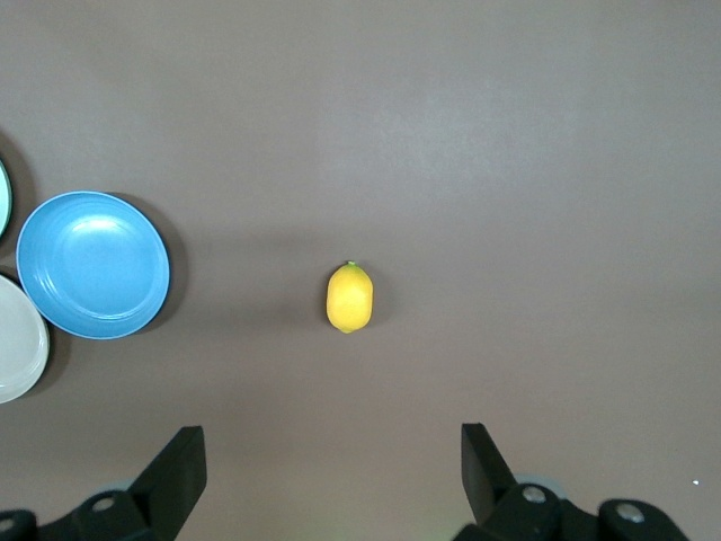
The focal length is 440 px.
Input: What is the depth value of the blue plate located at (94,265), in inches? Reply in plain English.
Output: 23.3 inches from the camera.
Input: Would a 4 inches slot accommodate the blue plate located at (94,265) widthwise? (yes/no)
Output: No.
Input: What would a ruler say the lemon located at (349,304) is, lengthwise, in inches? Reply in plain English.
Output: My estimate is 3.6 inches.
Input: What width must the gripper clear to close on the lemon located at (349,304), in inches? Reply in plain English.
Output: It's about 2.3 inches across.
